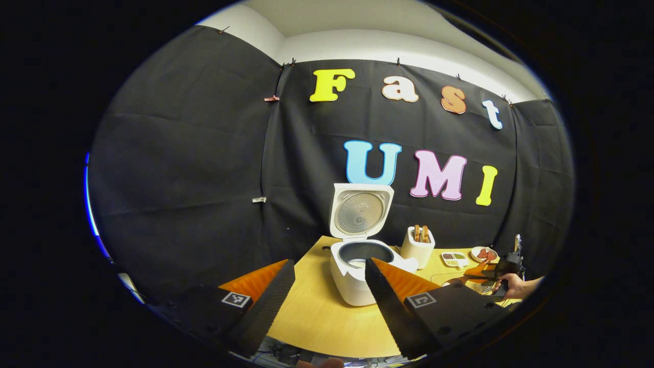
Input: For this image, is the camera closer to the point at (372,247) or not, when compared with the white rice cooker at (357,276)?
Output: No.
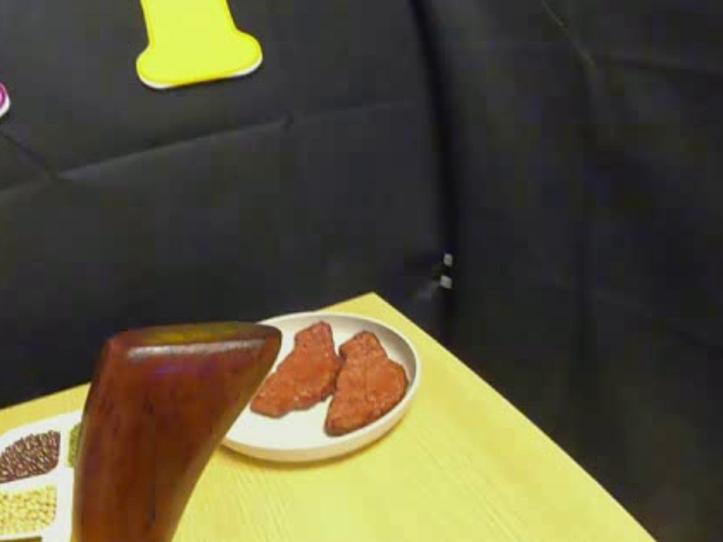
Input: For this image, is the camera closer to the point at (6,233) or not, when compared with the point at (230,28)?
Output: Yes.
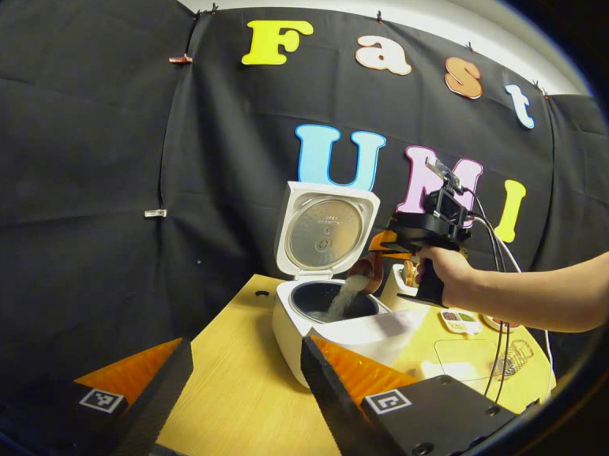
Input: For this image, is the camera closer to the desk at (242,396) or not, when compared with the lid at (325,230)?
Output: Yes.
